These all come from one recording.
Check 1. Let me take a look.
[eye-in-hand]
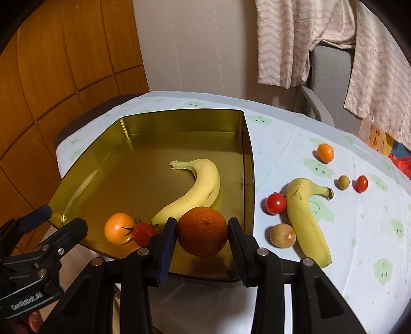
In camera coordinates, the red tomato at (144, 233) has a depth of 14.9cm.
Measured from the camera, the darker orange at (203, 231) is 10.2cm away.
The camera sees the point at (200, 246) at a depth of 10.1cm.
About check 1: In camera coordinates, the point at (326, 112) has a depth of 43.2cm.
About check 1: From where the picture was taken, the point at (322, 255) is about 11.0cm away.
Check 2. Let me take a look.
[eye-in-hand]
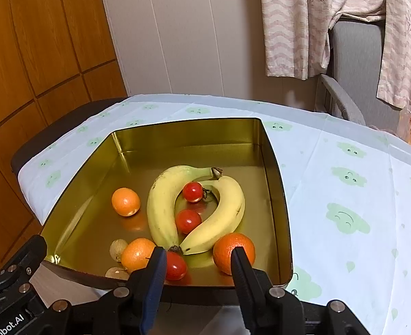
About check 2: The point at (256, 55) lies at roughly 112.7cm from the camera.
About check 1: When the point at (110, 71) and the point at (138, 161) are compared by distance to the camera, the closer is the point at (138, 161).
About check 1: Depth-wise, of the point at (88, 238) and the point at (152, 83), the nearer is the point at (88, 238).
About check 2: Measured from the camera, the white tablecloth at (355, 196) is 24.9cm away.
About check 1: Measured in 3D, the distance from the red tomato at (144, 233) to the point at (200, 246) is 7.6cm.
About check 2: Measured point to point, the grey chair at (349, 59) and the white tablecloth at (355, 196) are 86.0cm apart.
